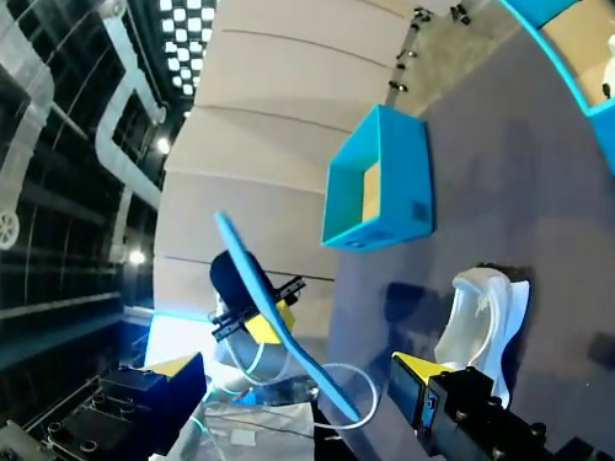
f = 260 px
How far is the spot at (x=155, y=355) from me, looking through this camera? 1.52 metres.
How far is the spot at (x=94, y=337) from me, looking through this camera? 4.06 metres.
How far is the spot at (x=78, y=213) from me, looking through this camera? 3.53 metres.
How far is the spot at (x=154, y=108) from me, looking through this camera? 5.10 metres.
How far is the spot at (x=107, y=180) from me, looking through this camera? 4.42 metres.
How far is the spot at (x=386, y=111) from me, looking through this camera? 0.56 metres.
